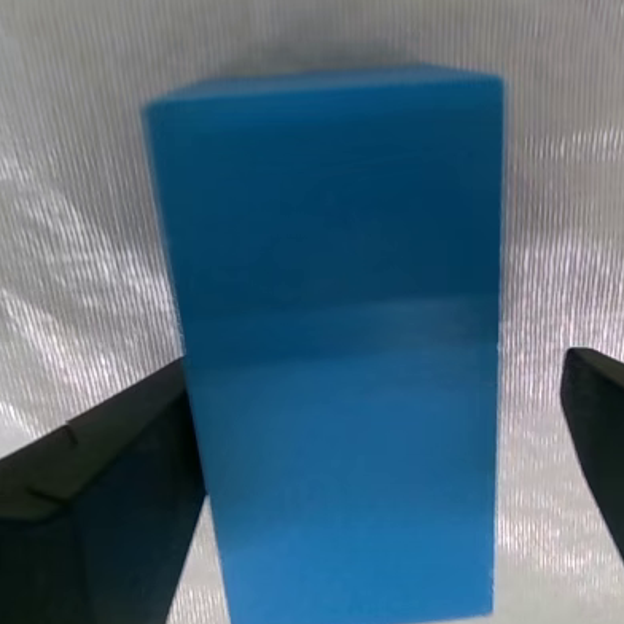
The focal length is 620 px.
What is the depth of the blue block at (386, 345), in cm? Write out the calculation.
True size: about 4.1 cm
Edges: (184, 366), (496, 335)
Size in pixels = sqrt((496 - 184)^2 + (366 - 335)^2) = 314 px
Distance = focal length * true size / size in pixels = 620 * 4.1 / 314 = 8.1 cm
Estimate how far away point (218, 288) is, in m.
0.078
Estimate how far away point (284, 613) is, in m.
0.095
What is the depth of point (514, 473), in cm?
13.9
